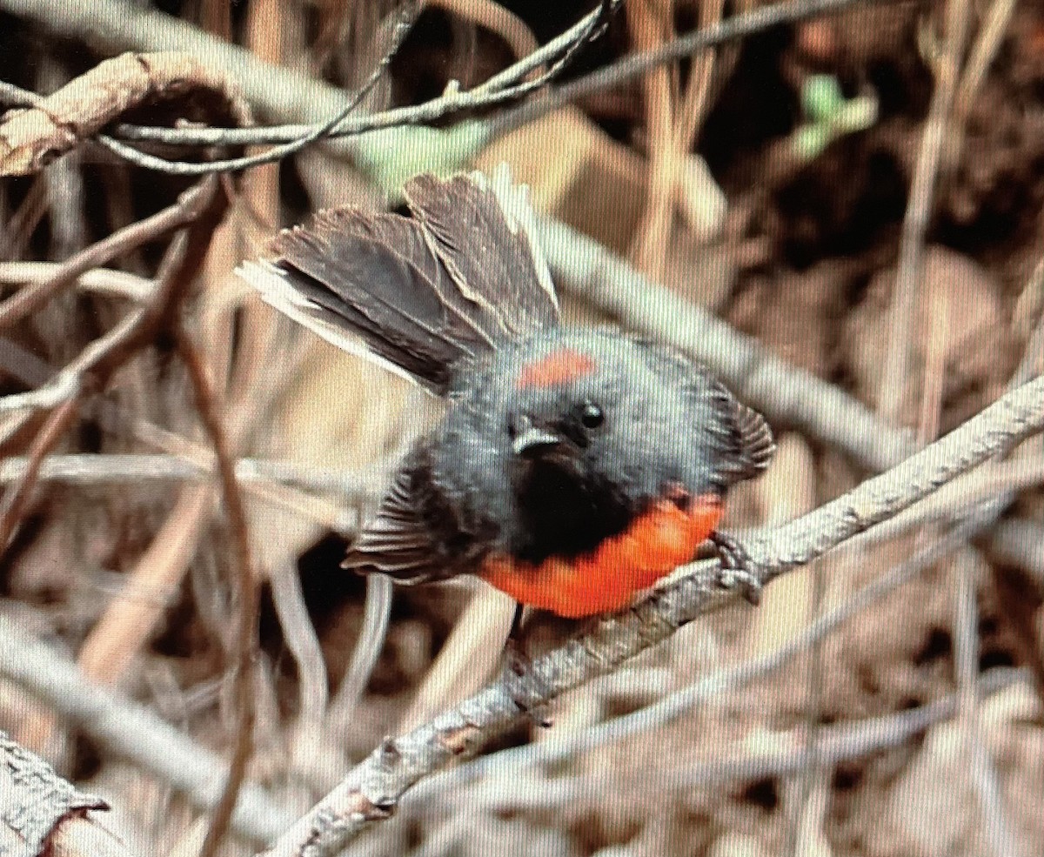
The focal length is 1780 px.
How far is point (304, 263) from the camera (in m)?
0.314
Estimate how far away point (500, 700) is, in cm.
31.0
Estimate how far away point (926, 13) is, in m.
0.453
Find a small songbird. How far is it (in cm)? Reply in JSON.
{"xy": [518, 407], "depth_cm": 30.7}
